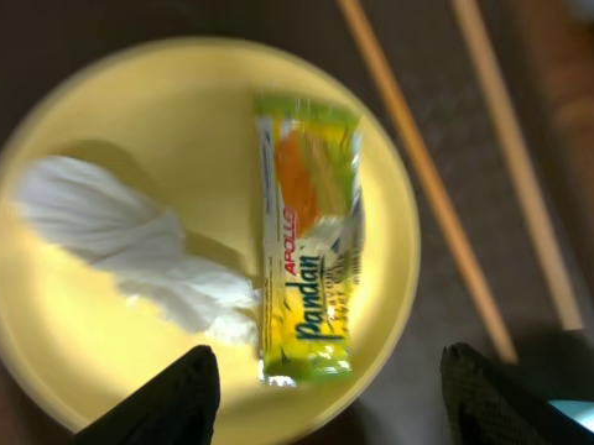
The plate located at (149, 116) lies ahead of the gripper tips, along the gripper axis, by 12.2 cm.
Along the gripper's pointing direction, the snack wrapper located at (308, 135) lies ahead of the fingertips by 12.5 cm.
Seen from the hand camera, aiming at the plate calls for a shift up.
The end-effector-frame vertical offset from the gripper line to the snack wrapper comes out to 2.4 cm up.
